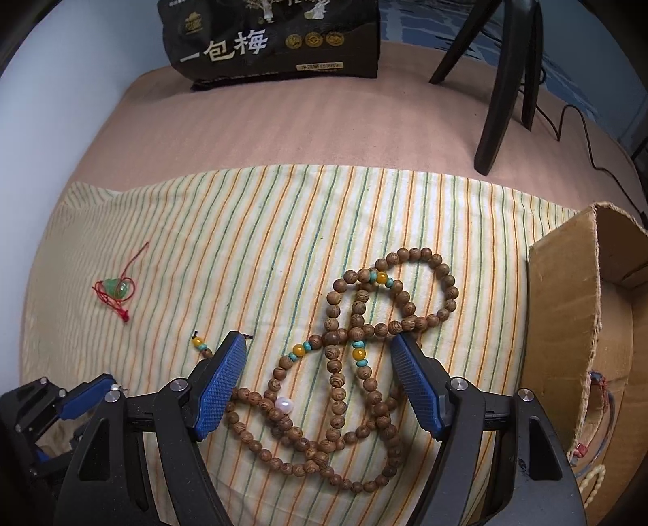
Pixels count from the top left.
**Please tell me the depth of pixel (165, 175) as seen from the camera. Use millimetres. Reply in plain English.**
From where the picture was taken, pixel (165, 175) is about 174 millimetres away.

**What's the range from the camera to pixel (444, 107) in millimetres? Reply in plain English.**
From the lens, pixel (444, 107) is about 167 millimetres away.

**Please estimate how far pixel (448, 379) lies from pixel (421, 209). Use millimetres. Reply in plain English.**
The actual distance between pixel (448, 379) and pixel (421, 209) is close to 94 millimetres.

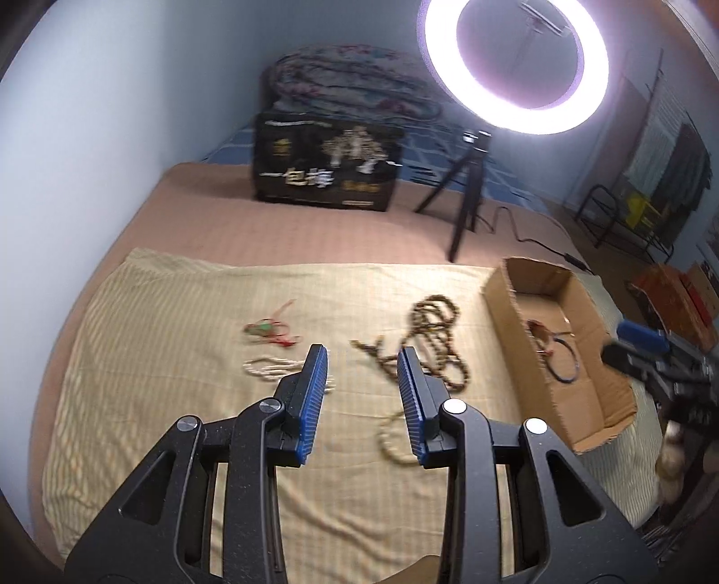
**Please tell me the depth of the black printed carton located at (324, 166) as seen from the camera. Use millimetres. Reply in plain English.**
From where the picture was taken, the black printed carton located at (324, 166) is about 399 millimetres away.

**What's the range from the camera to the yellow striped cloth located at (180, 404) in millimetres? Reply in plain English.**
From the lens, the yellow striped cloth located at (180, 404) is about 195 millimetres away.

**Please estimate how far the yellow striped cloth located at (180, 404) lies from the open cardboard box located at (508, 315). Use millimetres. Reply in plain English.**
The actual distance between the yellow striped cloth located at (180, 404) and the open cardboard box located at (508, 315) is close to 353 millimetres.

